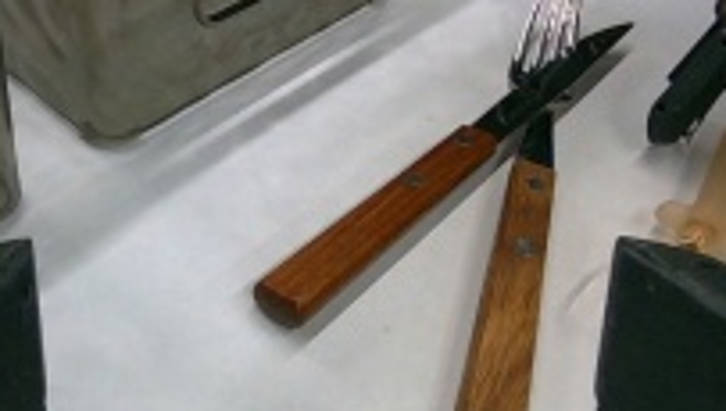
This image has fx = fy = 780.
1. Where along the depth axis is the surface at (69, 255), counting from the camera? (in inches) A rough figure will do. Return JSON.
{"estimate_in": 8}
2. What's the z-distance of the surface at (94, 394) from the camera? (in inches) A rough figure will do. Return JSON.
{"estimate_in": 7}
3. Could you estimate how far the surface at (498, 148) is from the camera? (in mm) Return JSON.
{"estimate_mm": 259}
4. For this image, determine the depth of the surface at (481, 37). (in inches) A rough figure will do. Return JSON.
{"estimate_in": 12}
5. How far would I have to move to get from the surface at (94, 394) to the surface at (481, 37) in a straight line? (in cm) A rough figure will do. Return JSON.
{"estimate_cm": 21}
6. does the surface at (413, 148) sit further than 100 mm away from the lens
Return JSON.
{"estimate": true}
